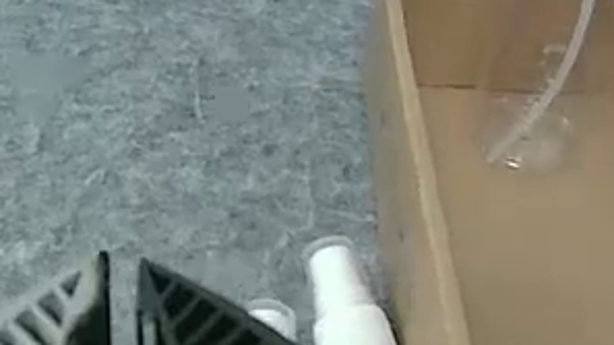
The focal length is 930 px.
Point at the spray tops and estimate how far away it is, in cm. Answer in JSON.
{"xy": [350, 319], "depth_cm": 26.3}
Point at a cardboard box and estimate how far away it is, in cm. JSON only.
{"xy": [418, 246], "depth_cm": 25.5}
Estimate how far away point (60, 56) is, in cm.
37.2
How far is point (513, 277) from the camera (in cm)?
30.1
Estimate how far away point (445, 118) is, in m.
0.350
